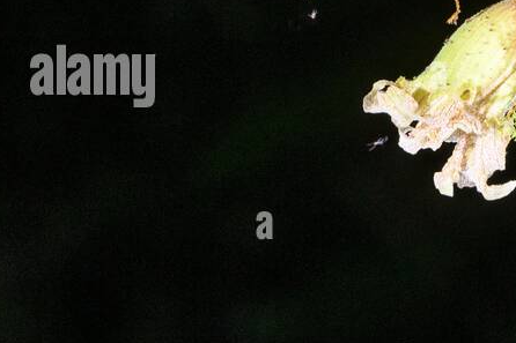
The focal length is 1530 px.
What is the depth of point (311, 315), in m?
0.41
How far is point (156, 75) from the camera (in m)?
0.41
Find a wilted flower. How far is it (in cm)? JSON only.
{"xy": [464, 99], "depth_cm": 33.0}
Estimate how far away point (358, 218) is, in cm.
41.2
